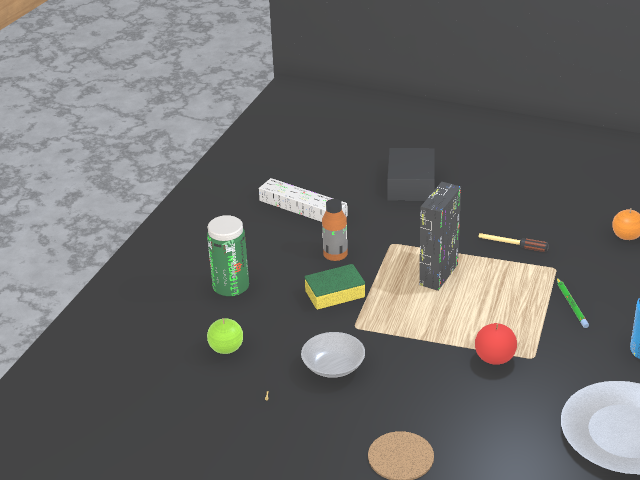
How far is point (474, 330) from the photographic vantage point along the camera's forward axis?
83.73 inches

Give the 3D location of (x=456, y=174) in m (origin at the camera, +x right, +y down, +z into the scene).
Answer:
(0.291, -0.139, 2.544)

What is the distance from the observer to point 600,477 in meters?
1.836

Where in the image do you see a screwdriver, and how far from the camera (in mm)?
(522,242), 2311 mm

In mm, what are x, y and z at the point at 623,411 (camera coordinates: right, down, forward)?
(494, 279, 1944)

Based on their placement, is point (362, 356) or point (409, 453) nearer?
point (409, 453)

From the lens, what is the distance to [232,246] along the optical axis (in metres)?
2.159

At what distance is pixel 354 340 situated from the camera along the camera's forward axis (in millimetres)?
2075

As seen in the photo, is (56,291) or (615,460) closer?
(615,460)

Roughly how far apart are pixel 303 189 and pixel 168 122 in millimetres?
1657

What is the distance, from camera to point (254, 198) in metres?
2.496

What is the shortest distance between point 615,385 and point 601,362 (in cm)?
7.5

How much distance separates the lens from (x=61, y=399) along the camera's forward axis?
2.019 meters

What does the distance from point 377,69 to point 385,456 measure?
120.3cm

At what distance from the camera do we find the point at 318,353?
208.0cm

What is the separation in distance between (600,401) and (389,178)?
69.8 centimetres

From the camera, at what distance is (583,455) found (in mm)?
1853

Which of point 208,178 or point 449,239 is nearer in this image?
point 449,239

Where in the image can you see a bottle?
(334,231)
